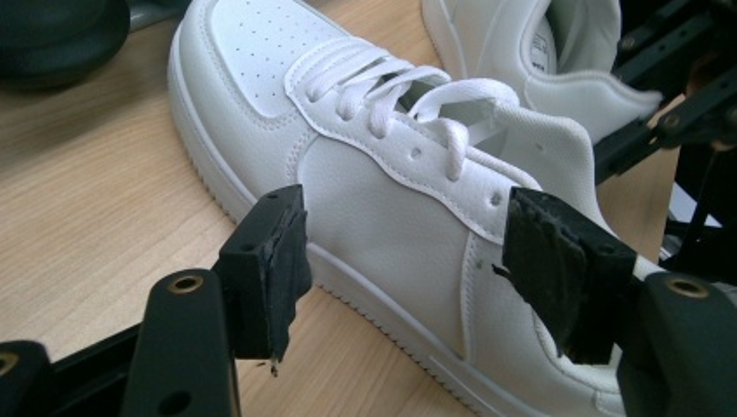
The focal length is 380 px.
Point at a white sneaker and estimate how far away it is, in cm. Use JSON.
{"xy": [292, 94], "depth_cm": 15.3}
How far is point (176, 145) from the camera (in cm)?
19.3
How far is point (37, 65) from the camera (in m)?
0.151
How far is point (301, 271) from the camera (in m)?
0.096
